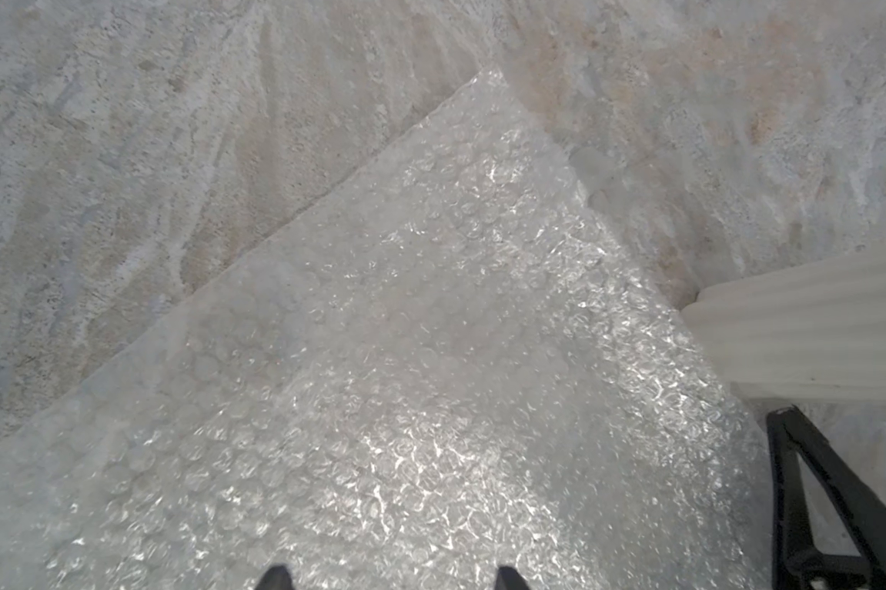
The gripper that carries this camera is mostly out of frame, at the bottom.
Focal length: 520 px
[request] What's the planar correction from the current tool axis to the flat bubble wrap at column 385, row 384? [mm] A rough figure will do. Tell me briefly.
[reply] Move the gripper 4 mm left and 46 mm down.
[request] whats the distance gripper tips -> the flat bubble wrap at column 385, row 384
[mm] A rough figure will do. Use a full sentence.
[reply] From the fingertips, the distance to the flat bubble wrap at column 385, row 384 comes to 129 mm.
